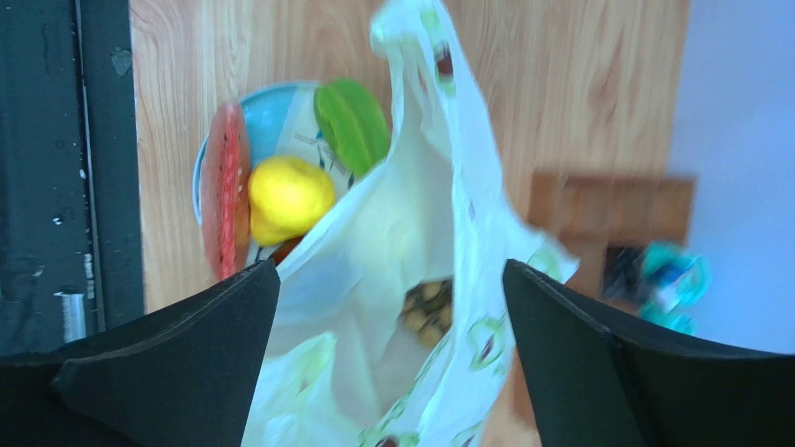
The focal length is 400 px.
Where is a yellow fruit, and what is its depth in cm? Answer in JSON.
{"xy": [290, 187], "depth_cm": 33.5}
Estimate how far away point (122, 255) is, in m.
0.372
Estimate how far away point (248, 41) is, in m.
0.367
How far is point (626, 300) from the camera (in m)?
0.538
